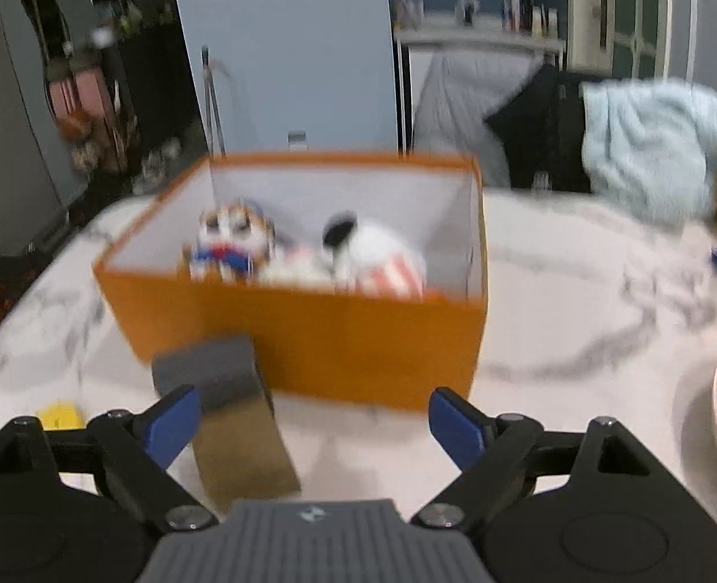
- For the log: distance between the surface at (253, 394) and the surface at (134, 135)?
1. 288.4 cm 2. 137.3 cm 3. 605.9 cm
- 1.
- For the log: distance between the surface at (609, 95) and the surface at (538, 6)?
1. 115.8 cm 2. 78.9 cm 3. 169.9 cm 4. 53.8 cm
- 3.
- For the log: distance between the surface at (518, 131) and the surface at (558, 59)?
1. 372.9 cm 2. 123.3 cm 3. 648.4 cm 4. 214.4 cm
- 2.
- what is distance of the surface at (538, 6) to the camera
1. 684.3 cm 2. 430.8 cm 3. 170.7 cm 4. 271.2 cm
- 3.
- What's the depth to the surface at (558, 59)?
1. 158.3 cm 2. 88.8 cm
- 1.
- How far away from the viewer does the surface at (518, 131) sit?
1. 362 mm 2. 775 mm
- 2.
